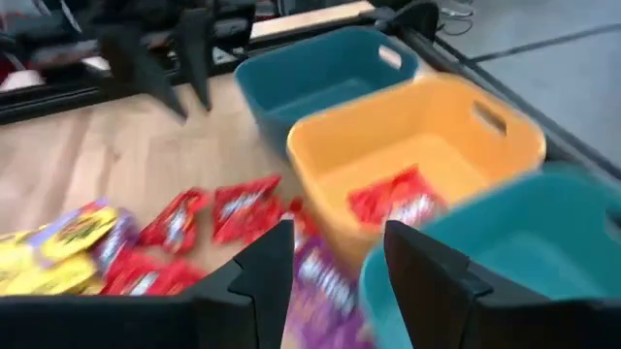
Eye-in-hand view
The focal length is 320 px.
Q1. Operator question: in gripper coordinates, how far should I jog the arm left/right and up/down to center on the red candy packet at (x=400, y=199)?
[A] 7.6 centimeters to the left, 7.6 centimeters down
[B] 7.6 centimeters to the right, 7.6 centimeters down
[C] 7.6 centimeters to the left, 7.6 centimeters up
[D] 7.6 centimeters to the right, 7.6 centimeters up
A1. [B]

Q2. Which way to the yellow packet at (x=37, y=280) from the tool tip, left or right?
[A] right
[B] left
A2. [B]

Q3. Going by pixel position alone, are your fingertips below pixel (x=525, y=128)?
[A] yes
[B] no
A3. [A]

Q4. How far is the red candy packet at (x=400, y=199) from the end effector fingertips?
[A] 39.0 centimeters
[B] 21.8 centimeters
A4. [B]

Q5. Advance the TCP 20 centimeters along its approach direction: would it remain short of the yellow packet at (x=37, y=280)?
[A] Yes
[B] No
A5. [B]

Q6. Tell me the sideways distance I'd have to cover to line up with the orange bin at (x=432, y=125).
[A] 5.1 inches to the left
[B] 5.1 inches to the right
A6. [B]

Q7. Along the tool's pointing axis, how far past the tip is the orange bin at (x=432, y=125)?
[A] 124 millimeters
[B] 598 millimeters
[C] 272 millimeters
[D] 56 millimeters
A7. [C]

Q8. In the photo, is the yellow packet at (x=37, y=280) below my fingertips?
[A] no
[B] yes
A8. [B]

